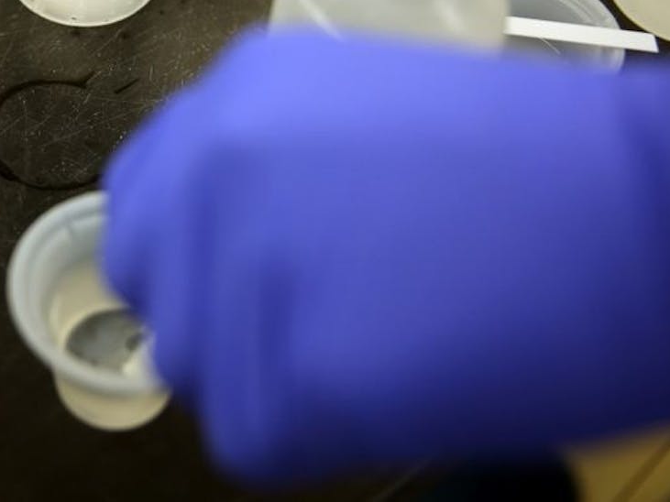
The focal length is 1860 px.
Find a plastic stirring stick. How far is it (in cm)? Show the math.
Pixel: (580, 34)
Edge pixels: (506, 26), (656, 44)
Apparent size = √((656 − 506)² + (44 − 26)²) = 151 px
Real size ≈ 4.8 cm
Depth = focal length × real size ÷ apparent size = 1860 × 4.8 ÷ 151 = 59.1 cm
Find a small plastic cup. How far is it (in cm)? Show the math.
Pixel: (65, 304)
Edge pixels: (44, 215), (115, 429)
Apparent size = √((115 − 44)² + (429 − 215)²) = 225 px
Real size ≈ 6.3 cm
Depth = focal length × real size ÷ apparent size = 1860 × 6.3 ÷ 225 = 52.1 cm
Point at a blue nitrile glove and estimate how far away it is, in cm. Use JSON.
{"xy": [422, 250], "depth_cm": 43.8}
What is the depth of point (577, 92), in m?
0.449
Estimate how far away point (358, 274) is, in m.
0.437
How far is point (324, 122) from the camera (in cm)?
44.6
